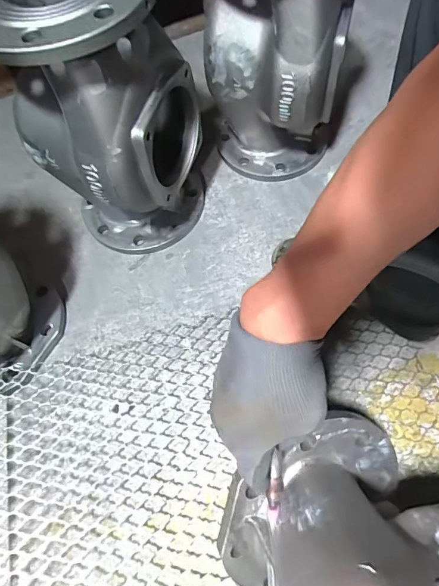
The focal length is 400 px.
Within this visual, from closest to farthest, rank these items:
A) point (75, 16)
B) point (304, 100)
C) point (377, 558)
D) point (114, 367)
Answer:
point (377, 558) → point (75, 16) → point (304, 100) → point (114, 367)

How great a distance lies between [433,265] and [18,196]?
28.38 inches

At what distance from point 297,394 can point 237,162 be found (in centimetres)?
57.1

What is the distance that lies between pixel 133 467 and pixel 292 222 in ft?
1.50

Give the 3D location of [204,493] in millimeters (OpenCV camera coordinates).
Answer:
(-18, 258, 521)

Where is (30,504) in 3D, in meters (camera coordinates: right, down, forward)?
(-0.228, 0.256, 0.499)

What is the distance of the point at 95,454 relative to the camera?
1.785ft

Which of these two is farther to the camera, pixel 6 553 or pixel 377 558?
pixel 6 553

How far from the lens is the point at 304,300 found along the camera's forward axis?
0.26m

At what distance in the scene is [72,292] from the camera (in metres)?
0.67

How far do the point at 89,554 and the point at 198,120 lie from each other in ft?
1.92

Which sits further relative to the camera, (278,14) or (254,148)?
(254,148)

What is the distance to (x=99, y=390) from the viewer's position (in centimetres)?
58.4

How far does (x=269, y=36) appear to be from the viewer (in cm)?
52.1

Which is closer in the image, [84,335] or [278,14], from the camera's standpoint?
[278,14]

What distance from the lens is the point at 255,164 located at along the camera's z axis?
72.8 cm

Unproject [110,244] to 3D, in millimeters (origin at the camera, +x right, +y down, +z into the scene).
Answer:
(-185, -83, 686)

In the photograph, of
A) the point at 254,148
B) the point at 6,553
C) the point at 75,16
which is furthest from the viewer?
the point at 254,148

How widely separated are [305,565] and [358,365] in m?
0.33

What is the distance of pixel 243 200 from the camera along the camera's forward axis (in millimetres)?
717

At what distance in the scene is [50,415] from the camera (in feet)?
1.83

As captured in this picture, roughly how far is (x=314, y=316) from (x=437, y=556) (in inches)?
7.62

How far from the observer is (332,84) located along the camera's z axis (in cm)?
55.2
